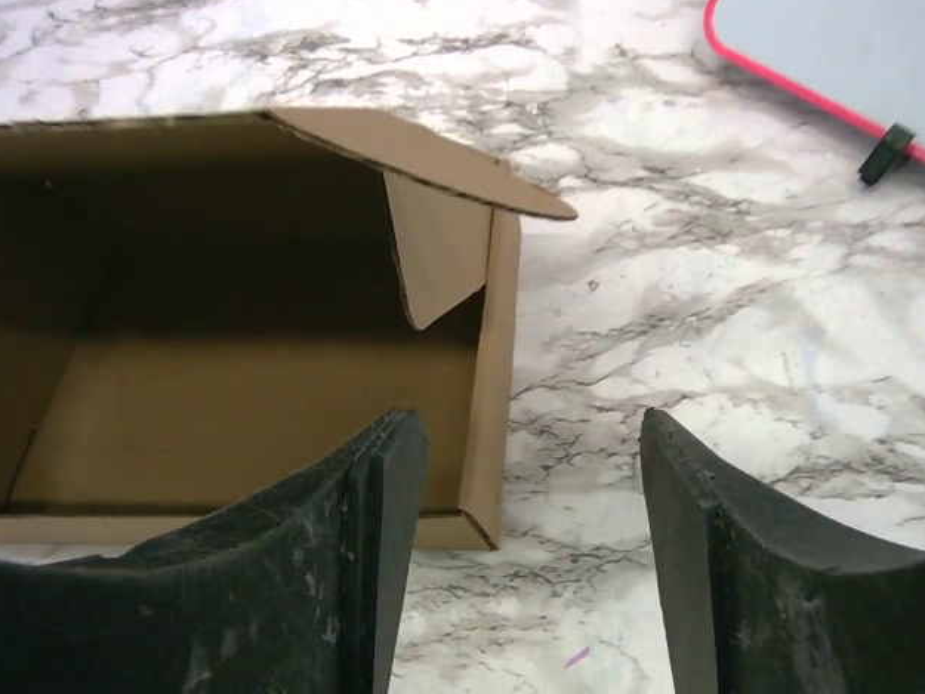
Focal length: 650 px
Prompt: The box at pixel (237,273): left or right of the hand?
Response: left

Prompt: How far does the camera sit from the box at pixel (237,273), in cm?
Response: 38.1

